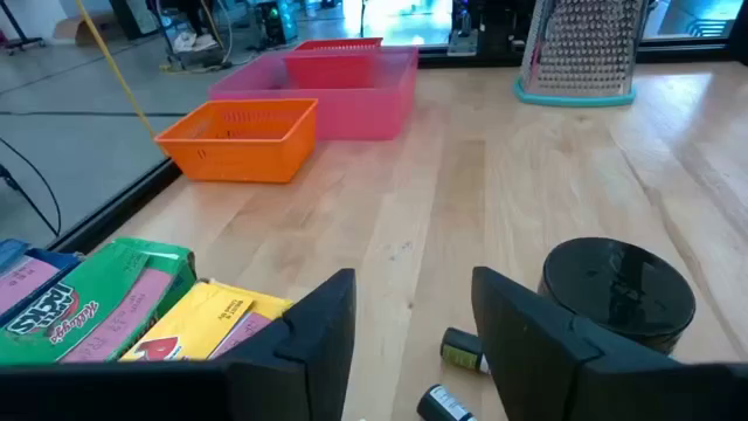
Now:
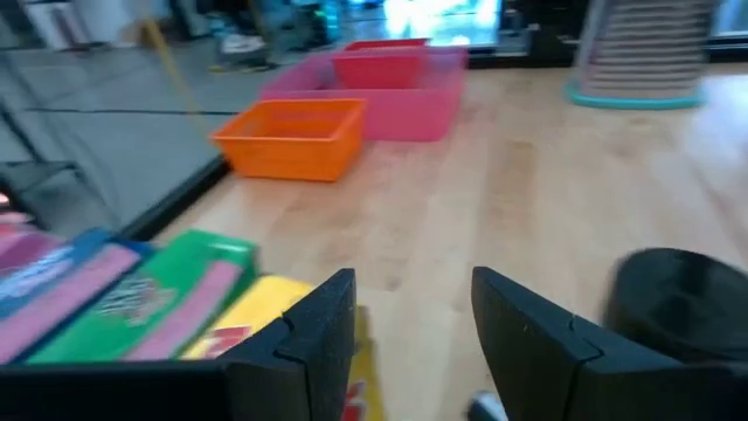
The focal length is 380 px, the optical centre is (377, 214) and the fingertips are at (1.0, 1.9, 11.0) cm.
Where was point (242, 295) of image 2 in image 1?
[174, 304]
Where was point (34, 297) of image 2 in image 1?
out of view
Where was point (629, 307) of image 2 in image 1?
[558, 294]
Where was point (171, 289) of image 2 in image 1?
[95, 302]
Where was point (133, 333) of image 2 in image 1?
[51, 352]
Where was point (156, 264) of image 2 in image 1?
[80, 277]
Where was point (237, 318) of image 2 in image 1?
[167, 329]
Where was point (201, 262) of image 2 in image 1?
[129, 272]
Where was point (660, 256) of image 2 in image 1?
[586, 245]
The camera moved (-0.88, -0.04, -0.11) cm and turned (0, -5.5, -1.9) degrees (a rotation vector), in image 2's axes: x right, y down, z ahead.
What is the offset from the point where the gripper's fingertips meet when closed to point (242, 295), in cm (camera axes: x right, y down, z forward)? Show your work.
In image 1: (174, 304)
Lens distortion: small
With the camera's turn undone = (174, 304) rotated by (0, 5.5, 1.9) degrees = (216, 294)
Disparity in x = 216 - 242 = -26 px
Pixels from centre = 216 - 377 = -161 px
Depth = (focal length * move right - pixels from centre * move ahead) / disparity = (380 * (-0.88) - (-161) * (-0.11)) / (-26) = (-334.4 - 17.71) / (-26) = -352.11 / (-26) = 13.5 cm
Right of the camera = (x - centre x) * depth / focal length = (242 - 377) * 13.5 / 380 = -4.8 cm
Down from the camera = (y - centre y) * depth / focal length = (295 - 214) * 13.5 / 380 = 2.9 cm
Offset = (right, down, depth) - fingertips = (-4.8, 2.9, 13.5) - (1.0, 1.9, 11.0) = (-5.8, 1.0, 2.5) cm
Between the fingers? no
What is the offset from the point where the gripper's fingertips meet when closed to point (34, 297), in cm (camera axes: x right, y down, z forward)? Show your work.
In image 1: out of view, so can't triangulate
Depth by eye: about 13.3 cm
Right of the camera: about -12.2 cm
Down from the camera: about 3.0 cm
Offset = (right, down, depth) - fingertips = (-12.2, 3.0, 13.3) - (1.0, 1.9, 11.0) = (-13.2, 1.1, 2.3) cm
Between the fingers? no
